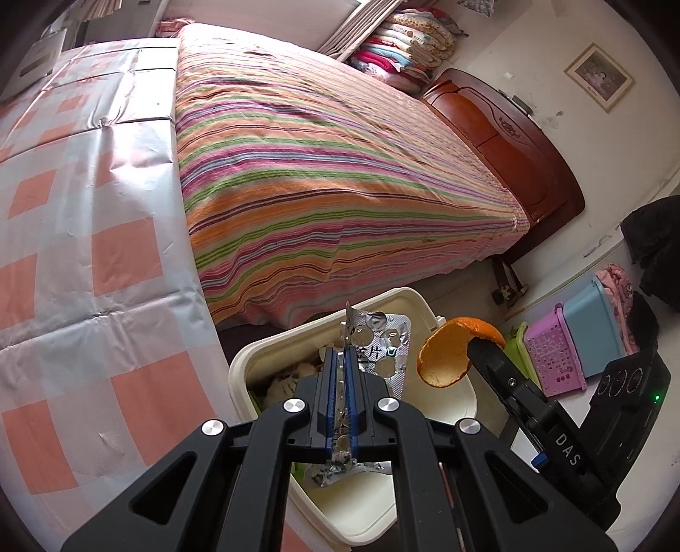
lens-to-cream trash bin at [451, 404] distance: 26 cm.
depth reading for the silver pill blister pack at [385, 346]: 16 cm.
camera range to the spot at [121, 243]: 14 cm.
3D distance between the silver pill blister pack at [385, 346] and the striped cover at [332, 178]: 24 cm.
